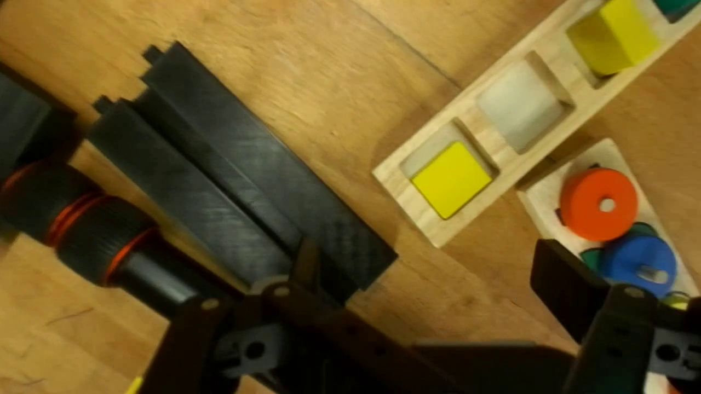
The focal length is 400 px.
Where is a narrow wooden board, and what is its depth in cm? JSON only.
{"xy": [544, 50], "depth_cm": 20.3}
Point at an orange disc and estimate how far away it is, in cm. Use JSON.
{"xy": [597, 197], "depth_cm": 20.3}
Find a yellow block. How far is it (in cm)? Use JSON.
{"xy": [451, 179], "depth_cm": 20.7}
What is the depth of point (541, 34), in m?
0.202
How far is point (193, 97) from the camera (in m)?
0.196
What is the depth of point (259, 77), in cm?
20.9
